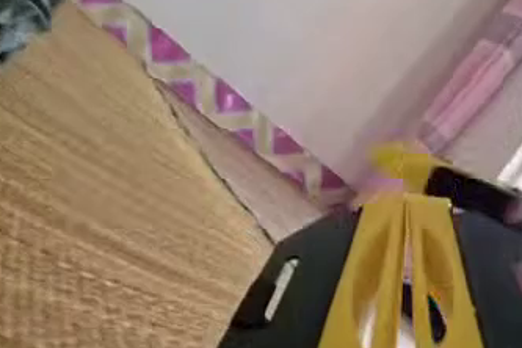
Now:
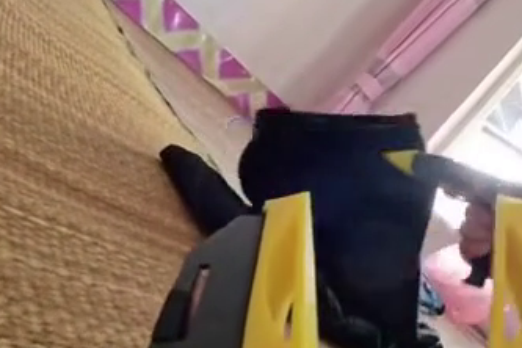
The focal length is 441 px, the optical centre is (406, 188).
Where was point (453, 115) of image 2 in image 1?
[504, 171]
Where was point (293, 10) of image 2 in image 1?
[340, 84]
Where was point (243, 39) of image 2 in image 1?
[294, 116]
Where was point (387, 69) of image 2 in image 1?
[435, 133]
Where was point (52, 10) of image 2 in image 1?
[110, 99]
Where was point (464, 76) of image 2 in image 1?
[511, 132]
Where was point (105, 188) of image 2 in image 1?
[164, 256]
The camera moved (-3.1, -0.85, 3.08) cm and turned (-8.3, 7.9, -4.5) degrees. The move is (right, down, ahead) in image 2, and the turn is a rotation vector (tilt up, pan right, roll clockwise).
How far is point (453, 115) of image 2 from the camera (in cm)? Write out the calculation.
In image 1: (504, 171)
Lens distortion: small
With the camera's turn undone = (504, 171) rotated by (8.3, -7.9, 4.5) degrees = (446, 113)
Disparity in x = 446 − 453 = -7 px, too small to triangulate
Depth by eye ≈ 257.7 cm
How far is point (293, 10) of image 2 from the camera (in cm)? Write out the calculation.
In image 1: (340, 84)
Lens distortion: too large to triangulate
Depth by eye ≈ 234.5 cm
